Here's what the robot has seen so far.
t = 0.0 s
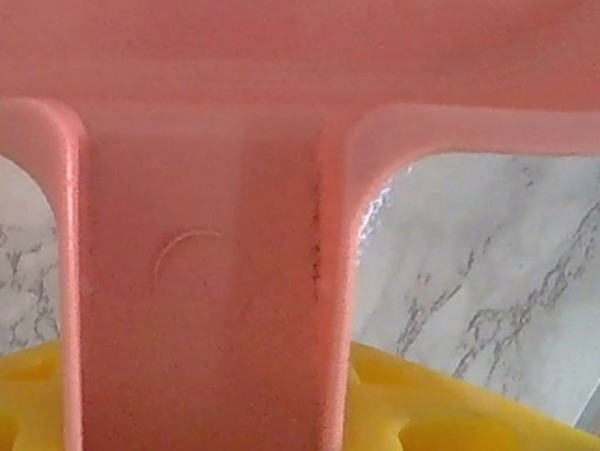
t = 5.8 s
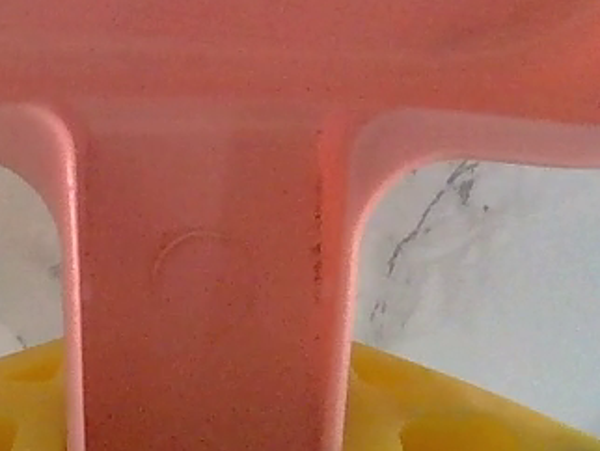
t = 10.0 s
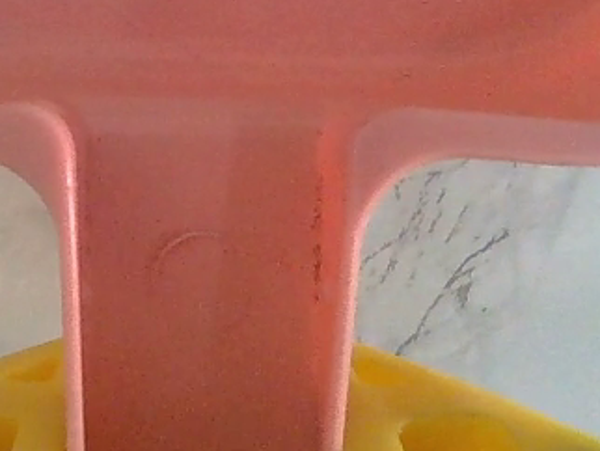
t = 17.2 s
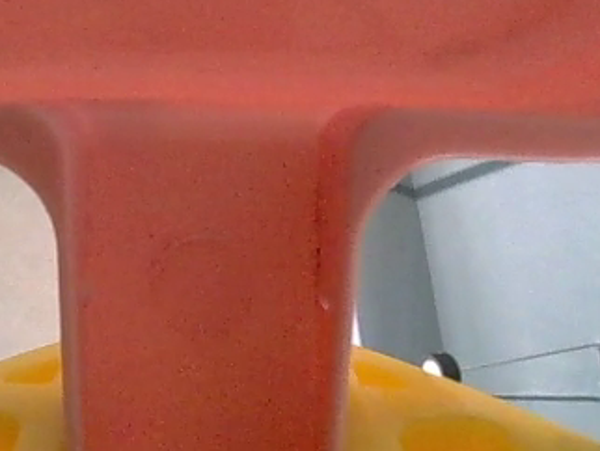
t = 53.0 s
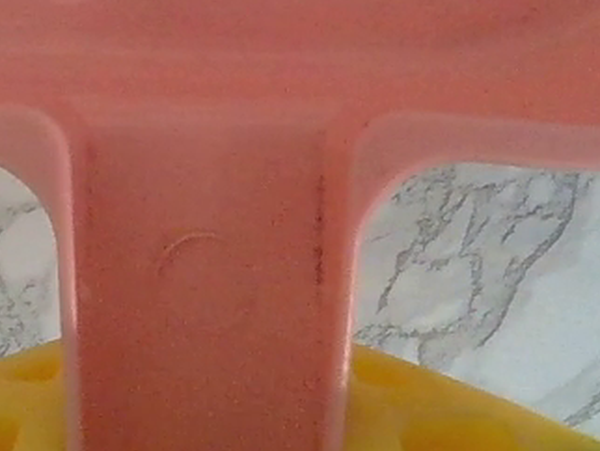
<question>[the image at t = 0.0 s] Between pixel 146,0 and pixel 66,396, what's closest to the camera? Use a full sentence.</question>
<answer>For pixel 146,0 versus pixel 66,396, closer to the camera is pixel 66,396.</answer>
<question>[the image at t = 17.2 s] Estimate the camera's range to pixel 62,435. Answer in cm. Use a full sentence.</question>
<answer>The scene depth at pixel 62,435 is 7.4 cm.</answer>
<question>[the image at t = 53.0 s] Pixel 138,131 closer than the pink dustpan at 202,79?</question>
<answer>Yes</answer>
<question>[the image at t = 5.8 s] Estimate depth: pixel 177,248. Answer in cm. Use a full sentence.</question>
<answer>Pixel 177,248 appears at a camera distance of 6.6 cm.</answer>
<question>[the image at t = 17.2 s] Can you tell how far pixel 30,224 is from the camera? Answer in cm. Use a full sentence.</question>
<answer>The z-distance from the camera to pixel 30,224 is 86.1 cm.</answer>
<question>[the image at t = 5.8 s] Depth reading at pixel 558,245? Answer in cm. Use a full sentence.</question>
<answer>The distance from the camera to pixel 558,245 is 13.2 cm.</answer>
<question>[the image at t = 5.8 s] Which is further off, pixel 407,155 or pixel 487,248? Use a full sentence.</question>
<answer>Between pixel 407,155 and pixel 487,248, the object deeper in the scene is pixel 487,248.</answer>
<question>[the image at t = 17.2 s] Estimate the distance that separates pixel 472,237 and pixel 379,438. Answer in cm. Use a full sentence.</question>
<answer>The distance from pixel 472,237 to pixel 379,438 is 329.9 cm.</answer>
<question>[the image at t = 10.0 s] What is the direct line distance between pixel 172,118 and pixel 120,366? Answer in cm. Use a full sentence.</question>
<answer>Pixel 172,118 and pixel 120,366 sit about 2.4 cm from each other.</answer>
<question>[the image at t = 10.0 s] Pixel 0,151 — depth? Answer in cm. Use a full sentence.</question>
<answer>The distance from the camera to pixel 0,151 is 5.7 cm.</answer>
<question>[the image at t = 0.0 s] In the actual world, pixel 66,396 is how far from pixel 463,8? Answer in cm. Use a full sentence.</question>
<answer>The distance separating pixel 66,396 and pixel 463,8 is roughly 6.8 cm.</answer>
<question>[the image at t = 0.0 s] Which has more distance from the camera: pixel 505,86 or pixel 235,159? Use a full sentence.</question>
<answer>Checking pixel 235,159 against pixel 505,86, the farther from the camera turns out to be pixel 505,86.</answer>
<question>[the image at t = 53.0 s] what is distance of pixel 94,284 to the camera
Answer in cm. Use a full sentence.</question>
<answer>Pixel 94,284 is at a depth of 6.4 cm.</answer>
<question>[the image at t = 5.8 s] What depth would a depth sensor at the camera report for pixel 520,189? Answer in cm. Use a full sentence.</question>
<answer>Pixel 520,189 has a depth from the camera of 12.5 cm.</answer>
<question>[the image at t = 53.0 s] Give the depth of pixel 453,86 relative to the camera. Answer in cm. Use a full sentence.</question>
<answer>The estimated depth of pixel 453,86 from the camera is 8.4 cm.</answer>
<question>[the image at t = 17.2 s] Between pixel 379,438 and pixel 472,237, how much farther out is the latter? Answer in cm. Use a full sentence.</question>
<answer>The depth gap between pixel 379,438 and the farther pixel 472,237 is 321.8 cm.</answer>
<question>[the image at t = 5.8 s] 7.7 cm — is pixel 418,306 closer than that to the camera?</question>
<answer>No</answer>
